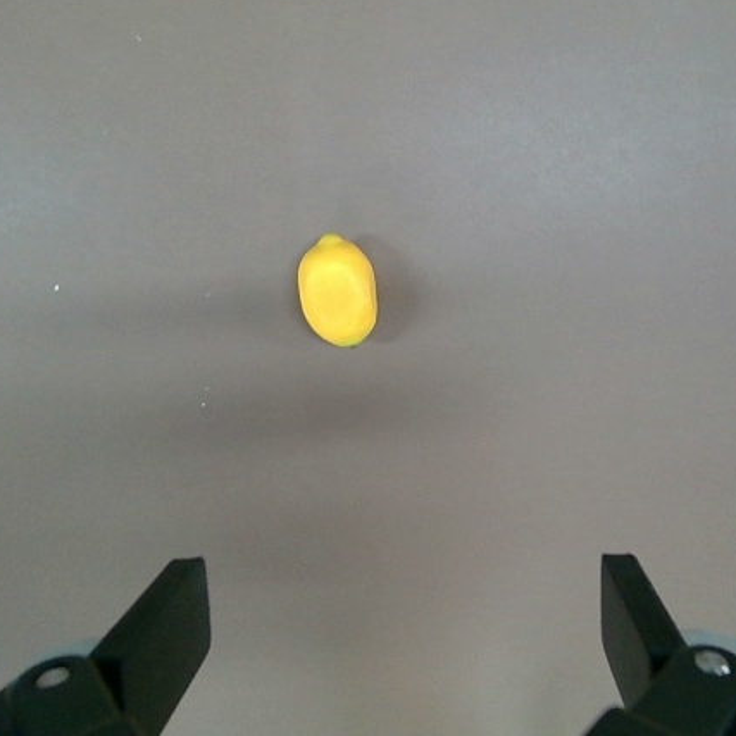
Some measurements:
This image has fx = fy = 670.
**Question:** How far is the lemon @ (335, 269) from me, looking through this camera?
**Answer:** Approx. 51.5 centimetres

**Question:** how big is the lemon @ (335, 269) lengthwise
**Answer:** Approx. 8.8 centimetres

**Question:** How much is the width of the lemon @ (335, 269)?
**Answer:** Approx. 5.9 centimetres

